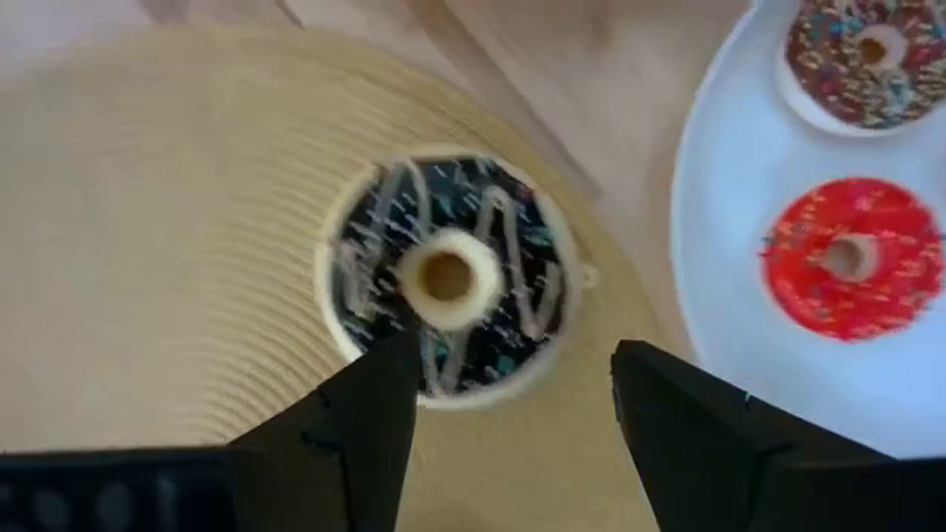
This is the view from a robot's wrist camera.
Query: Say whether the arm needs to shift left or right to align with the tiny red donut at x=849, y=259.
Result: right
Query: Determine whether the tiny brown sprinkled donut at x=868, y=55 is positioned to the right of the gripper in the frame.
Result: yes
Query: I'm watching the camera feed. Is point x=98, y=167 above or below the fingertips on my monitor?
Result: above
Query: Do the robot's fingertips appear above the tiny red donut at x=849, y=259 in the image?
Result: no
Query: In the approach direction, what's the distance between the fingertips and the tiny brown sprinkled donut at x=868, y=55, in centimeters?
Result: 5.5cm
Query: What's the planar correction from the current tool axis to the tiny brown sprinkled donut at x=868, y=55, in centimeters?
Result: 10.4cm right and 6.7cm up
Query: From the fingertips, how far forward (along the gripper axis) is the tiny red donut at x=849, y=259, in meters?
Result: 0.038m
